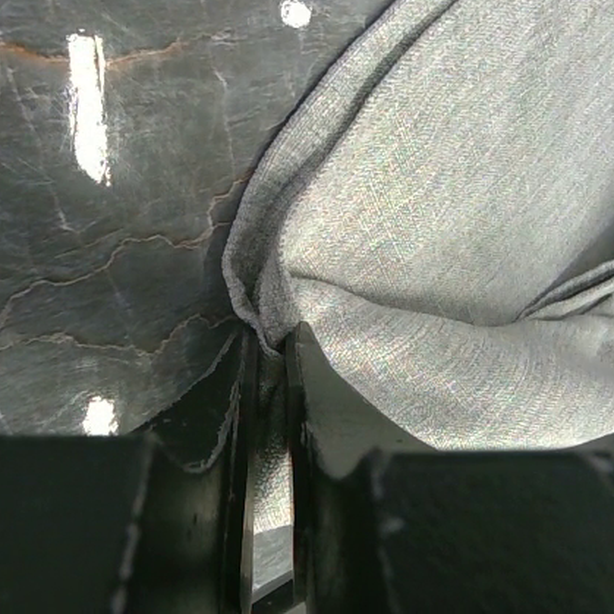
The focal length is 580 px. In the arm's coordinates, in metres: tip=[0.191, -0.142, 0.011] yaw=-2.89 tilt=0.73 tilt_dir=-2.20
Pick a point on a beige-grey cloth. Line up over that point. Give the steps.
Beige-grey cloth: pixel (452, 210)
Spot straight below the gripper: (259, 325)
Offset right in the picture ≈ 0.073 m
Offset up in the picture ≈ 0.017 m
Picture right, in the arm's axes = (cos(yaw), sin(yaw)) = (cos(-2.89), sin(-2.89)) = (-0.969, -0.249)
Picture up, in the arm's axes = (-sin(yaw), cos(yaw)) = (0.249, -0.969)
Move = offset right * picture right + offset up * picture up = 0.073 * (-0.969, -0.249) + 0.017 * (0.249, -0.969) = (-0.067, -0.035) m
New position = tip + move = (0.191, -0.142) + (-0.067, -0.035) = (0.124, -0.177) m
Distance to move = sqrt((-0.067)^2 + (-0.035)^2) = 0.076 m
Lined up already (within 0.02 m)? 0.076 >= 0.02, so no
